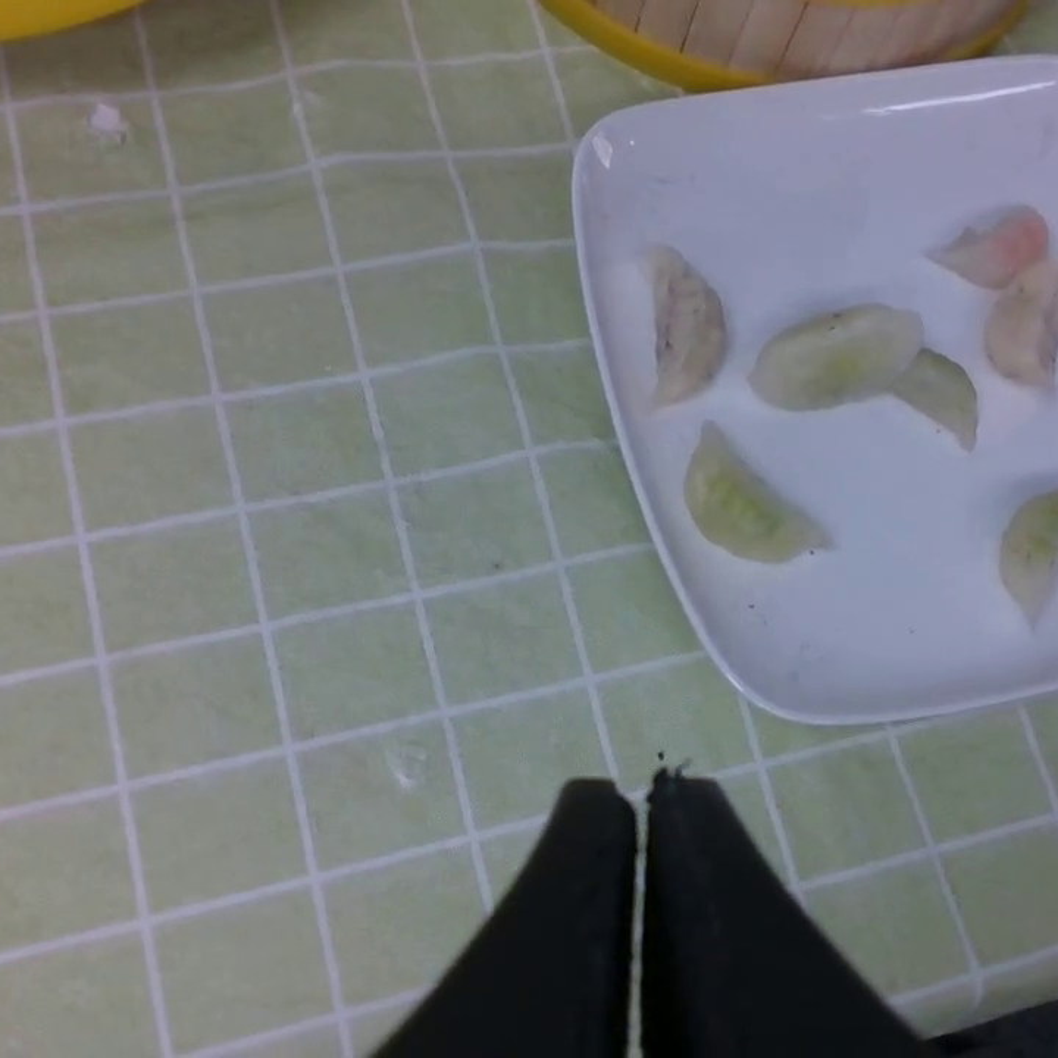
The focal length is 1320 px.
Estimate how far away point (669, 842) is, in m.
0.101
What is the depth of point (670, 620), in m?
0.435
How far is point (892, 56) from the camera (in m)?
0.496
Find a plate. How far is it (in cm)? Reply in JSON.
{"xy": [804, 181], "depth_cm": 49.3}
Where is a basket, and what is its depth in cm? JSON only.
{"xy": [706, 46], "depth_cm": 48.5}
